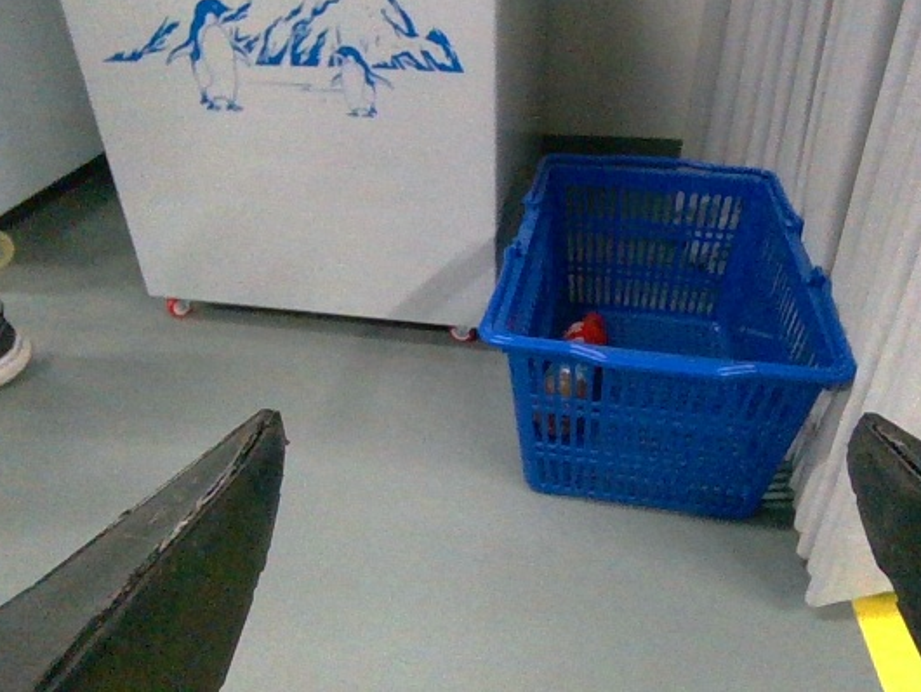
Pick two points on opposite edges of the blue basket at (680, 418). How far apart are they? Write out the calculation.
True span ≈ 33.6 cm
Edge pixels: (487, 311), (853, 357)
Span in the image = √((853 - 487)² + (357 - 311)²) = 369 px
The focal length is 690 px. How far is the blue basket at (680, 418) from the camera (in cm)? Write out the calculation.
Distance = focal length · true span / span in the image = 690 · 33.6 / 369 = 62.8 cm
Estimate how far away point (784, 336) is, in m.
0.771
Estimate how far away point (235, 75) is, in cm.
83.9
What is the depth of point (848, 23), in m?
0.648
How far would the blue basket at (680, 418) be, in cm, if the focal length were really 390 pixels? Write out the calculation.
Distance = focal length · true span / span in the image = 390 · 33.6 / 369 = 35.5 cm
